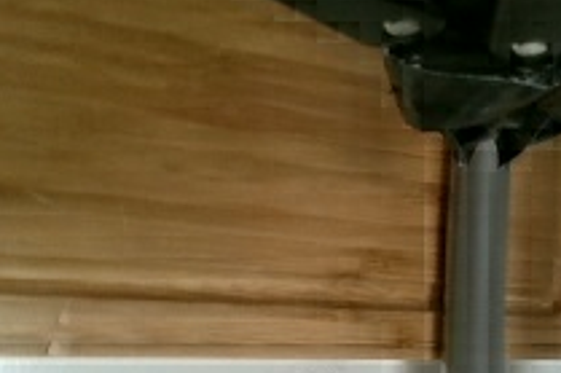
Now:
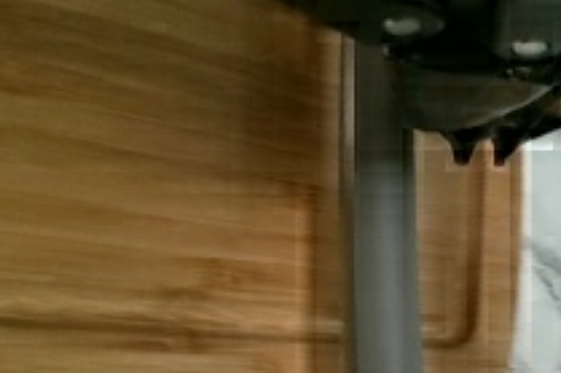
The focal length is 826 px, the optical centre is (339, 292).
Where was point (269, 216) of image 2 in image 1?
[413, 212]
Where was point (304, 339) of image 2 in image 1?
[433, 309]
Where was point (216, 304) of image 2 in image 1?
[370, 283]
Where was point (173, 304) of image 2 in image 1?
[340, 283]
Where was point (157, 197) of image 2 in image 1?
[331, 202]
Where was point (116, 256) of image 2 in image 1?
[302, 248]
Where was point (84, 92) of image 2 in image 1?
[281, 123]
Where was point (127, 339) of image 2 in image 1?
[309, 310]
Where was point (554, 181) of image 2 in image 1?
out of view
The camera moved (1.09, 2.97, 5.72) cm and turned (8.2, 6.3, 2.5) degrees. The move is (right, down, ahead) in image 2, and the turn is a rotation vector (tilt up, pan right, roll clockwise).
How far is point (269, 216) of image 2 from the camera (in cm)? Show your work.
Same point in image 1: (413, 212)
Lens distortion: small
Without the rotation = (413, 212) rotated by (-8.2, -6.3, -2.5) degrees = (321, 329)
Shift in y = 329 - 216 = 113 px
Pixels from centre = 329 - 292 = 37 px
Depth = (focal length * move down - pixels from centre * move ahead) / shift = (826 * 2.97 - 37 * 5.72) / 113 = (2453.22 - 211.64) / 113 = 2241.58 / 113 = 19.8 cm
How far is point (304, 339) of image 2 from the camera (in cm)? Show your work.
Same point in image 1: (433, 309)
Lens distortion: small
Without the rotation = (433, 309) rotated by (-8.2, -6.3, -2.5) degrees = (346, 426)
Shift in y = 426 - 339 = 87 px
Pixels from centre = 426 - 292 = 134 px
Depth = (focal length * move down - pixels from centre * move ahead) / shift = (826 * 2.97 - 134 * 5.72) / 87 = (2453.22 - 766.48) / 87 = 1686.74 / 87 = 19.4 cm
